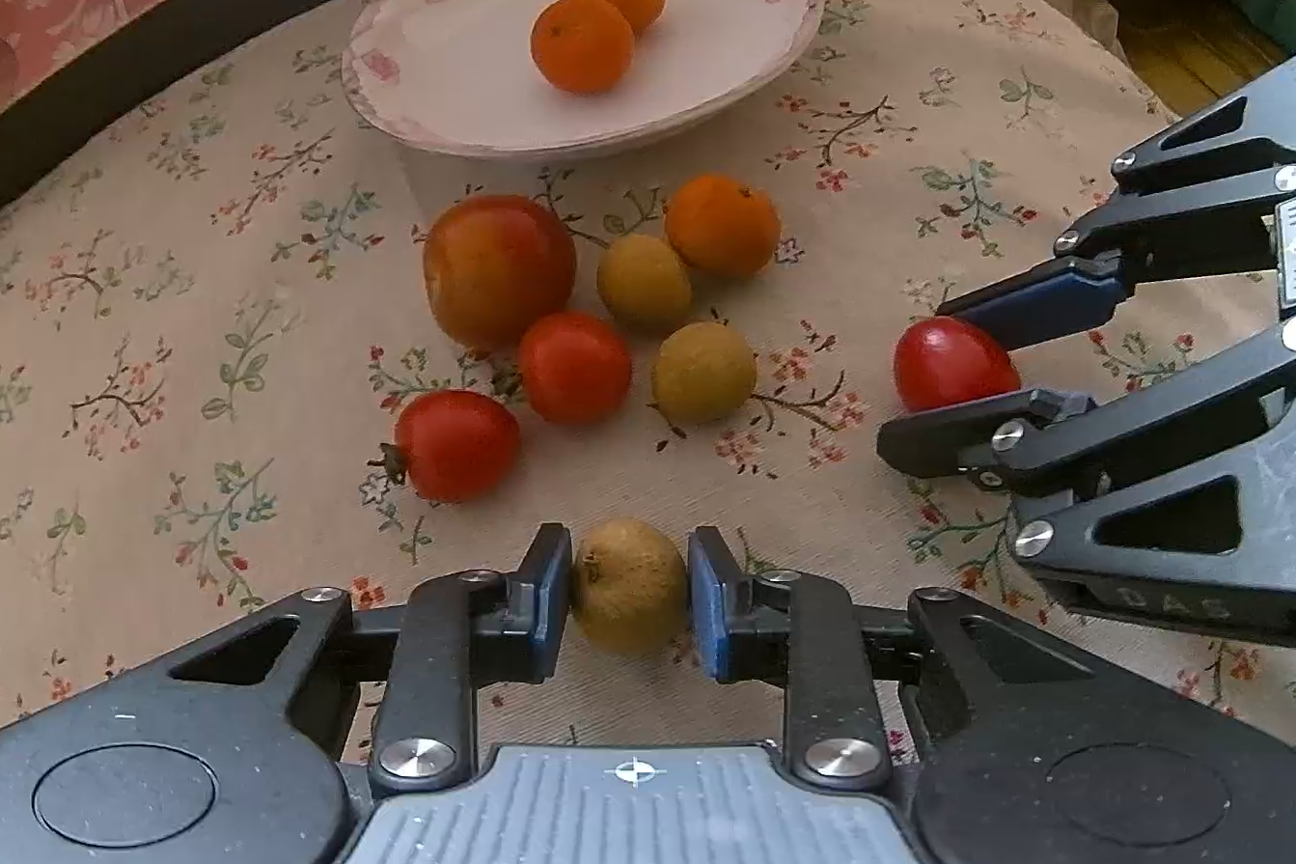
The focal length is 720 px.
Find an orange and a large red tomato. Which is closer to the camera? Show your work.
Orange: at (724, 224), depth ≈ 19.3 cm
Large red tomato: at (944, 359), depth ≈ 16.4 cm
Comparison: 16.4 < 19.3
Answer: large red tomato
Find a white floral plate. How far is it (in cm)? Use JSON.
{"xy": [440, 71], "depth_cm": 26.4}
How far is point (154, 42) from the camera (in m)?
0.29
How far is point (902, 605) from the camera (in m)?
0.16
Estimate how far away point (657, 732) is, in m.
0.15
